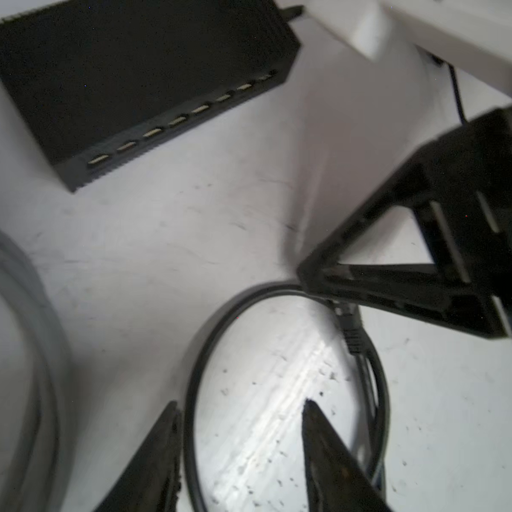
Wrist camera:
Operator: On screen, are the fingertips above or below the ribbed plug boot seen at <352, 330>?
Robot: below
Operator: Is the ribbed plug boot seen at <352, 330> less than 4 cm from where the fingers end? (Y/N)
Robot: N
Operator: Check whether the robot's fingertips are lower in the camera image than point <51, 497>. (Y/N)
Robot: N
